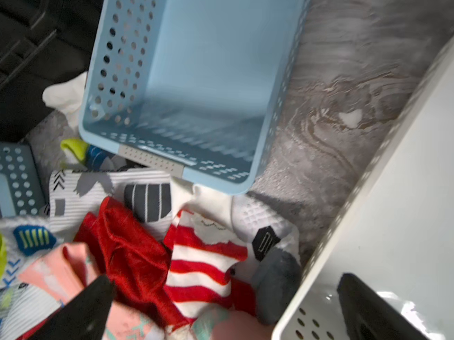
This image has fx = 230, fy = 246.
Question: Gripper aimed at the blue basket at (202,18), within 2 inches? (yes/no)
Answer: No.

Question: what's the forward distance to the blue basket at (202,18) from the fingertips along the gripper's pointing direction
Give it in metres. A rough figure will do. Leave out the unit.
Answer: 0.28

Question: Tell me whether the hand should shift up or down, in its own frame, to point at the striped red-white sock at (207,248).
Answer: down

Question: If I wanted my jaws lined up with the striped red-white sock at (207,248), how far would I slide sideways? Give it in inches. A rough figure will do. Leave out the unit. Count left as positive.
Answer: 1

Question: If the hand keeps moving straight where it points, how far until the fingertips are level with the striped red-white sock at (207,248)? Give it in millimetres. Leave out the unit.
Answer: 111

